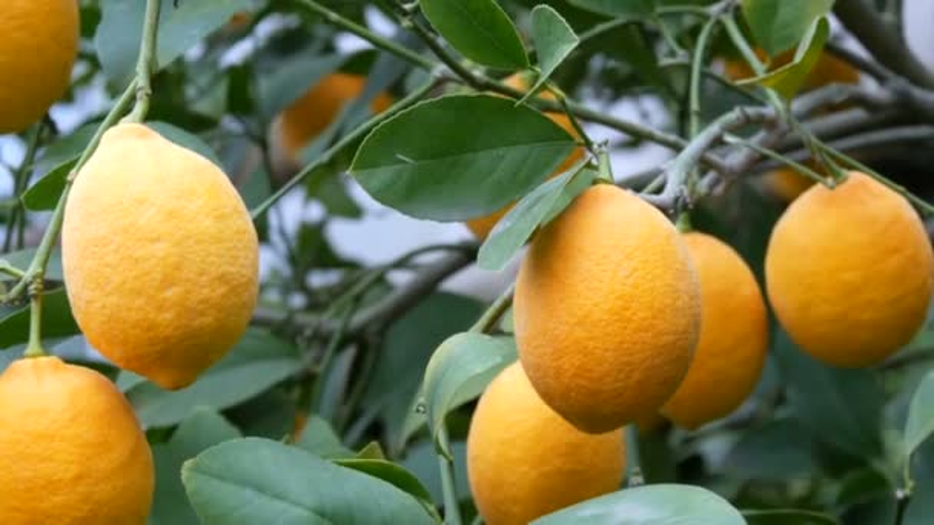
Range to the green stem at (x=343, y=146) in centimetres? Approx. 87.1 centimeters
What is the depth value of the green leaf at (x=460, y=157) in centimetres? Approx. 73.9 centimeters
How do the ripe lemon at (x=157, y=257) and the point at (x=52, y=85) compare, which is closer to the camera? The ripe lemon at (x=157, y=257)
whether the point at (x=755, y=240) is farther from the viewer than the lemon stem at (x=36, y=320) Yes
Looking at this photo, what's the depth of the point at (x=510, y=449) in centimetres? Approx. 75.3 centimeters
